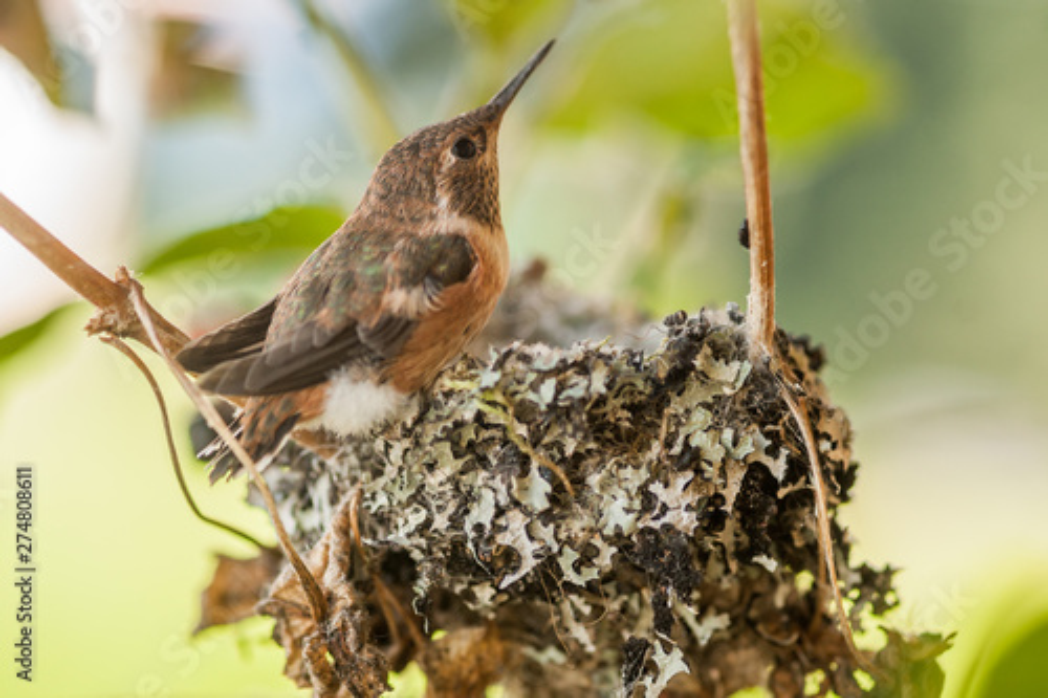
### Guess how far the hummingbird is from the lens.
15.6 cm.

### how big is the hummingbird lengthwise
6.3 cm.

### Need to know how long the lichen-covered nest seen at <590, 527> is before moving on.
6.8 cm.

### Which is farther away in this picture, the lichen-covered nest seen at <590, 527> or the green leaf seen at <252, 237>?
The green leaf.

